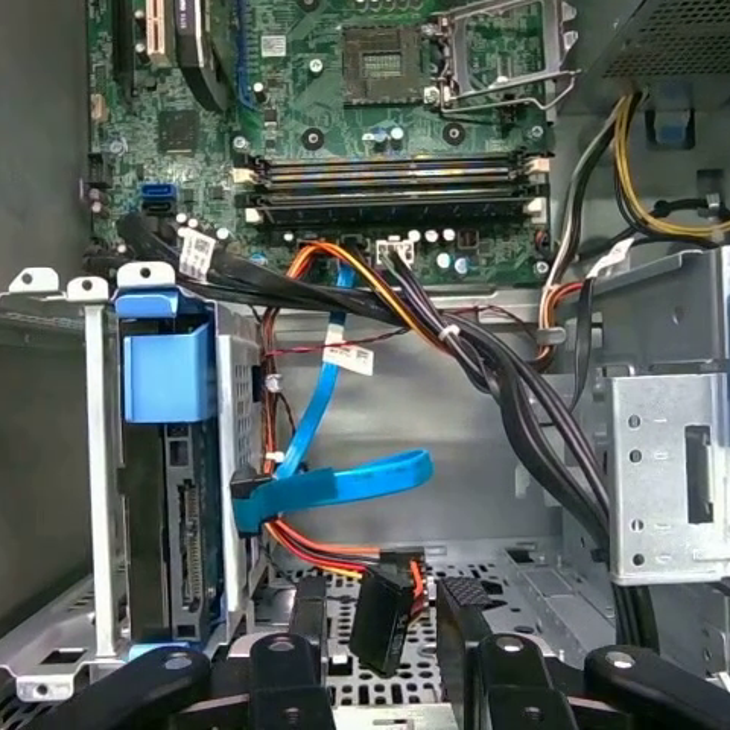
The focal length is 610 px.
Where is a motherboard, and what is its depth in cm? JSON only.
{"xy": [291, 122], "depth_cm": 32.0}
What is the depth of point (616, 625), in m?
0.20
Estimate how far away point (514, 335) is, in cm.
32.6
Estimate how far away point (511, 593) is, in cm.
28.1
